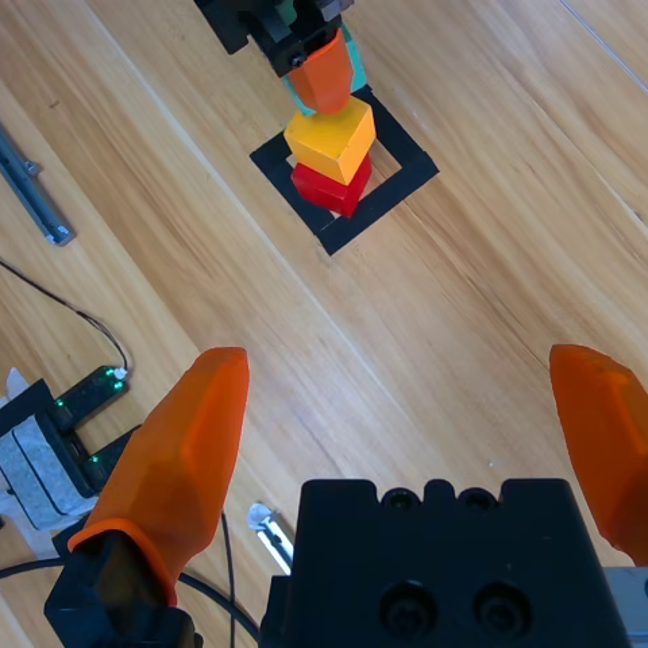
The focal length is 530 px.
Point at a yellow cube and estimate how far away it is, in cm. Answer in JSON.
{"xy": [327, 142], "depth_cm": 31.4}
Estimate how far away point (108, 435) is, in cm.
38.9
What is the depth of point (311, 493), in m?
0.085
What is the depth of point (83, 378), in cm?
39.4
